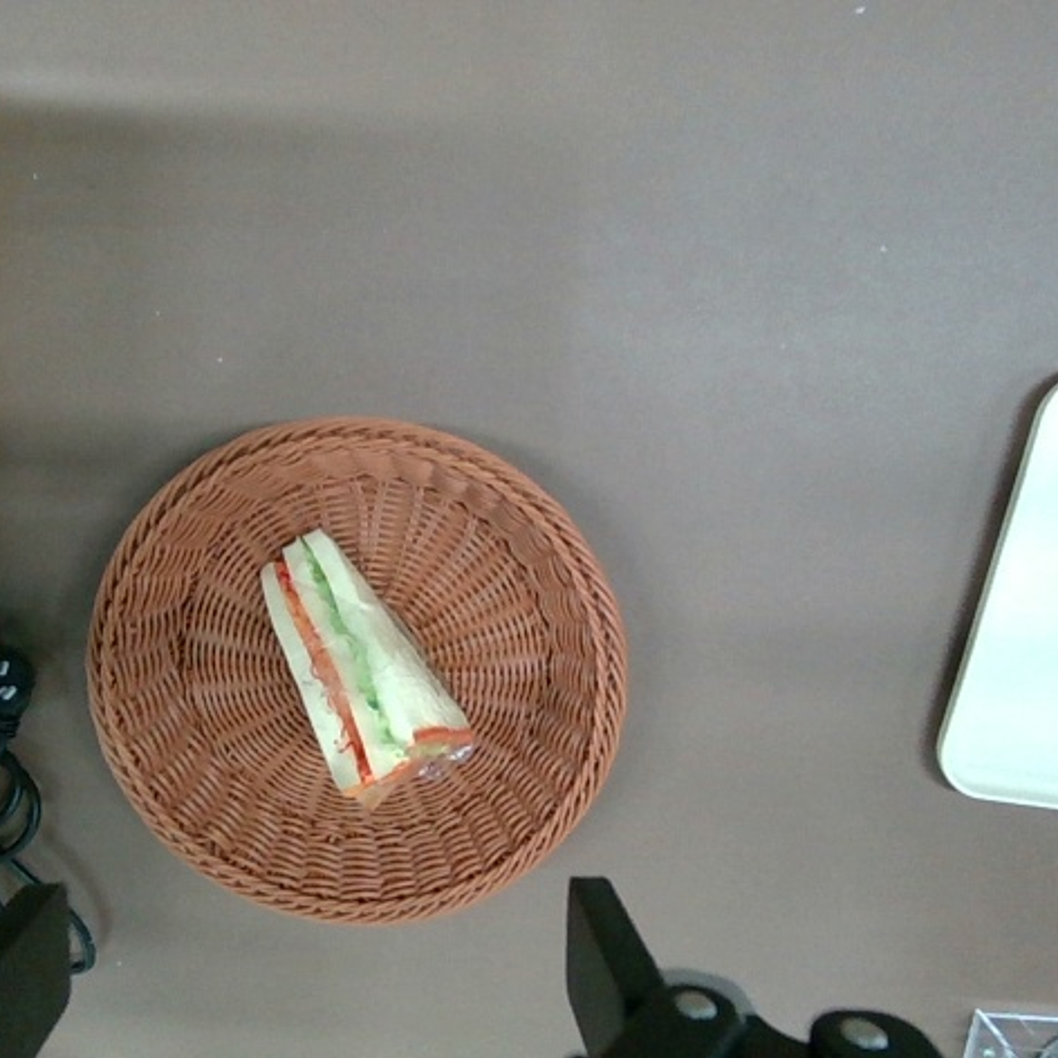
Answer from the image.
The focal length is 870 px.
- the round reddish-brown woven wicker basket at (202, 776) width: 0.292 metres.
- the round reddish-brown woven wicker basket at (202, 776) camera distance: 0.516 metres.
